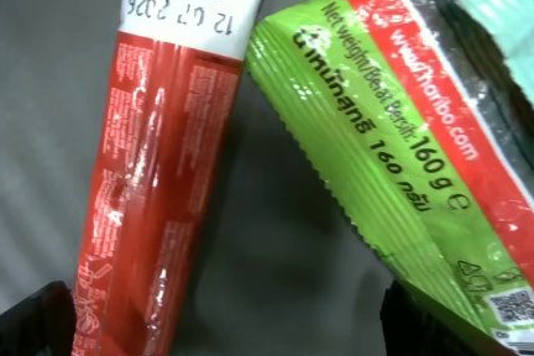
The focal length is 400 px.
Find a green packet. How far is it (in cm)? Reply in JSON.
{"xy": [470, 225], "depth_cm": 8.9}
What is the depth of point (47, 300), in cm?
8.3
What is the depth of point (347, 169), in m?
0.10
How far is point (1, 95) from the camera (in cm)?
10.5
